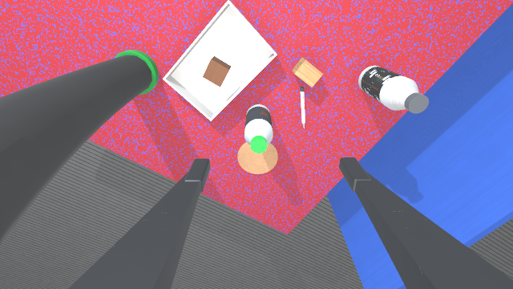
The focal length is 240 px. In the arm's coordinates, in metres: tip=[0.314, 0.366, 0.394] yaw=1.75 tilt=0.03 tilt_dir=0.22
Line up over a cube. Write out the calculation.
Cube: at (216, 71)
Where the gripper would land: (262, 60)
Offset right in the picture ≈ -0.090 m
Offset up in the picture ≈ -0.014 m
Picture right, in the arm's axes = (cos(yaw), sin(yaw)) = (cos(1.75), sin(1.75)) = (-0.178, 0.984)
Picture up, in the arm's axes = (-sin(yaw), cos(yaw)) = (-0.984, -0.178)
Move = offset right · picture right + offset up · picture up = -0.090 · (-0.178, 0.984) + (-0.014) · (-0.984, -0.178) = (0.030, -0.086) m
New position = tip + move = (0.314, 0.366) + (0.030, -0.086) = (0.344, 0.280) m
Distance to move = √(0.030² + (-0.086)²) = 0.091 m
Lined up to begin with (within 0.02 m)? 0.091 ≥ 0.02, so no
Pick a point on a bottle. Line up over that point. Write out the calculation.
Bottle: at (258, 128)
Where the gripper would land: (262, 60)
Offset right in the picture ≈ -0.009 m
Offset up in the picture ≈ -0.103 m
Picture right, in the arm's axes = (cos(yaw), sin(yaw)) = (cos(1.75), sin(1.75)) = (-0.178, 0.984)
Picture up, in the arm's axes = (-sin(yaw), cos(yaw)) = (-0.984, -0.178)
Move = offset right · picture right + offset up · picture up = -0.009 · (-0.178, 0.984) + (-0.103) · (-0.984, -0.178) = (0.103, 0.009) m
New position = tip + move = (0.314, 0.366) + (0.103, 0.009) = (0.417, 0.375) m
Distance to move = √(0.103² + 0.009²) = 0.103 m
Lined up to begin with (within 0.02 m)? 0.103 ≥ 0.02, so no
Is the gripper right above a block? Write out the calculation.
Block: at (307, 72)
Where the gripper would land: (262, 60)
Offset right in the picture ≈ 0.090 m
Offset up in the picture ≈ -0.019 m
Picture right, in the arm's axes = (cos(yaw), sin(yaw)) = (cos(1.75), sin(1.75)) = (-0.178, 0.984)
Picture up, in the arm's axes = (-sin(yaw), cos(yaw)) = (-0.984, -0.178)
Move = offset right · picture right + offset up · picture up = 0.090 · (-0.178, 0.984) + (-0.019) · (-0.984, -0.178) = (0.003, 0.092) m
New position = tip + move = (0.314, 0.366) + (0.003, 0.092) = (0.317, 0.458) m
Distance to move = √(0.003² + 0.092²) = 0.092 m
Lined up (within 0.02 m)? 0.092 ≥ 0.02, so no
